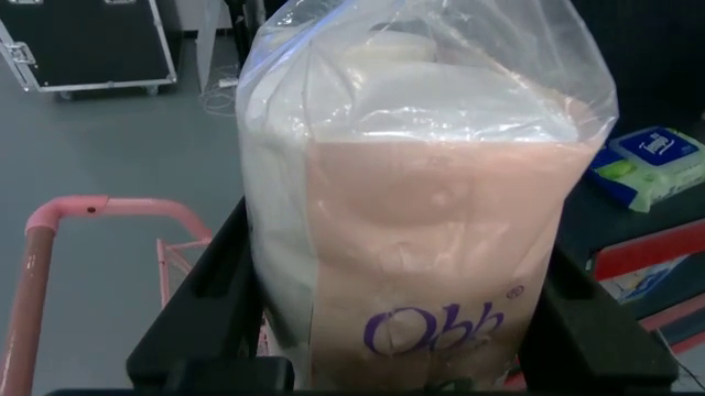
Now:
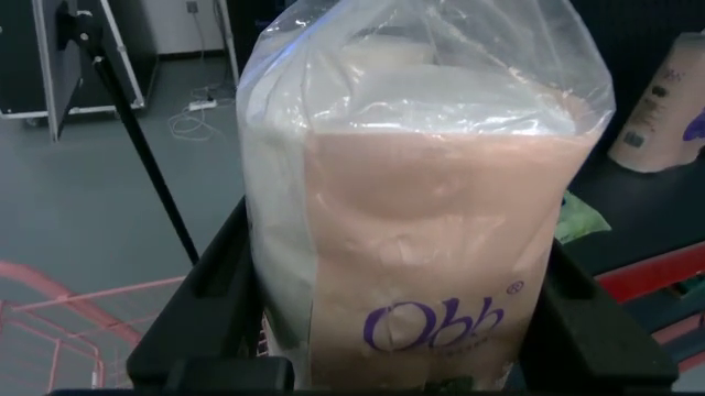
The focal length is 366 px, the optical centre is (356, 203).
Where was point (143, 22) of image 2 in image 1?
out of view
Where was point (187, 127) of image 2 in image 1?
[219, 103]
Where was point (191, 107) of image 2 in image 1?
[220, 84]
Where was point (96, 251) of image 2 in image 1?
[147, 220]
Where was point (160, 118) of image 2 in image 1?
[191, 94]
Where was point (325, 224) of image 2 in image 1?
moved
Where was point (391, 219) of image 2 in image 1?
moved
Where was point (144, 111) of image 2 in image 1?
[176, 87]
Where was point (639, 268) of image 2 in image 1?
out of view
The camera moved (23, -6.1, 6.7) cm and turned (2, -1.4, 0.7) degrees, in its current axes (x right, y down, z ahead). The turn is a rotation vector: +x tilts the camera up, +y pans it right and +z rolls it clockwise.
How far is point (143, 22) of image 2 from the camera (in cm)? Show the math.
Match in image 1: out of view, so can't triangulate
Estimated depth ≈ 244.2 cm
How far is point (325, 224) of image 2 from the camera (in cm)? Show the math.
Match in image 1: it moved, so can't triangulate
Estimated depth ≈ 7.1 cm
